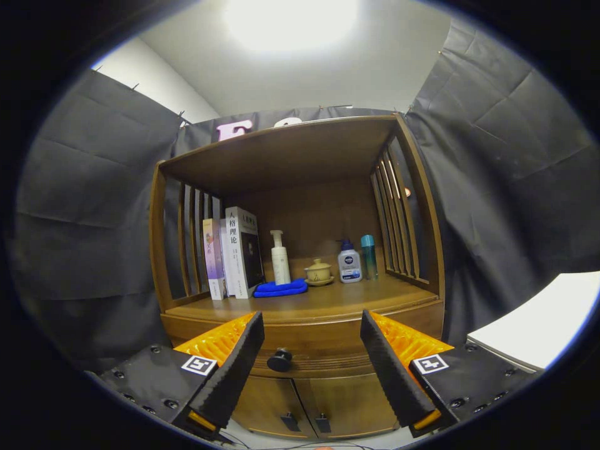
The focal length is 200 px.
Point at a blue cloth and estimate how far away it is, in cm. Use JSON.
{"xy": [267, 289], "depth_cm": 47.3}
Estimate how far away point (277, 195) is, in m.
0.682
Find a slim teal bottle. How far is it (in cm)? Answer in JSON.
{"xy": [367, 241], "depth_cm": 55.0}
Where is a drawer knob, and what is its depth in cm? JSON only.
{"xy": [278, 361], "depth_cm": 23.3}
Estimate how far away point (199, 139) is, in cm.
101.8
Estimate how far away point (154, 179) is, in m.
0.342
